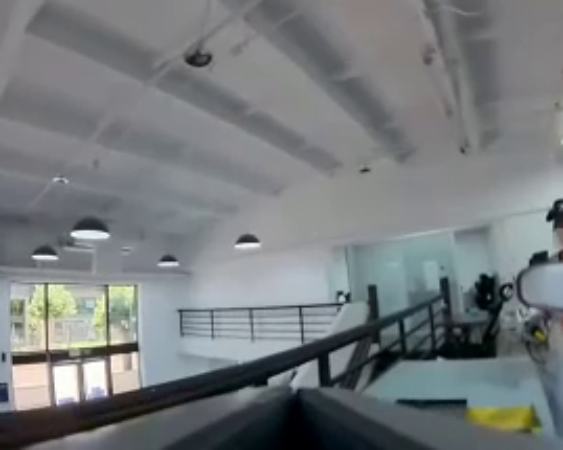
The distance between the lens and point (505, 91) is 3.586 metres.
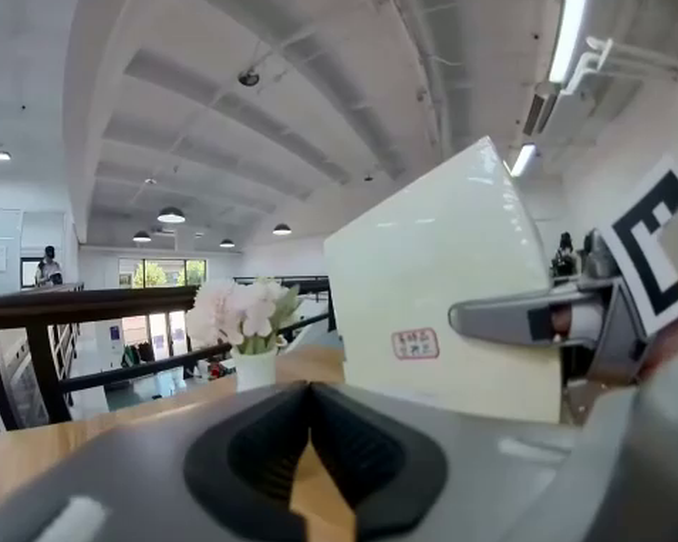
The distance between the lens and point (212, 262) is 6.121 metres.
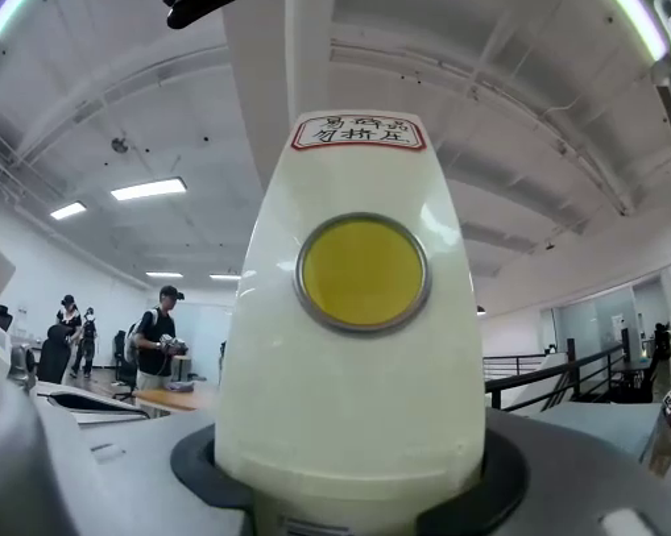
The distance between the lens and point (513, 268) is 4.412 metres.
